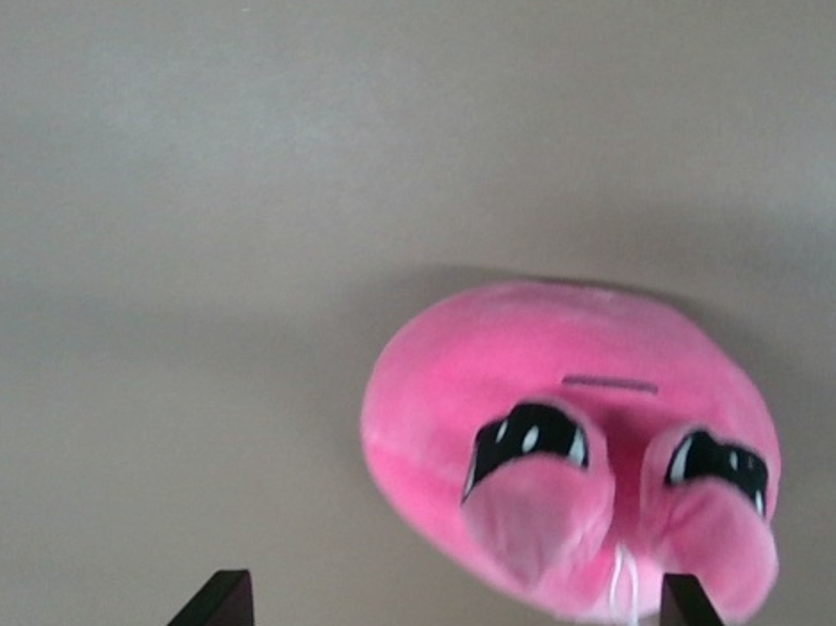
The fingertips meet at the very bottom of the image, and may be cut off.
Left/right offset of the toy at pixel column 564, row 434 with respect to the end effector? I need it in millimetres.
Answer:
34 mm to the right or so.
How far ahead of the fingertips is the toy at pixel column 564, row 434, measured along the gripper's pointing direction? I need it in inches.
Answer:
Approximately 4.0 in.
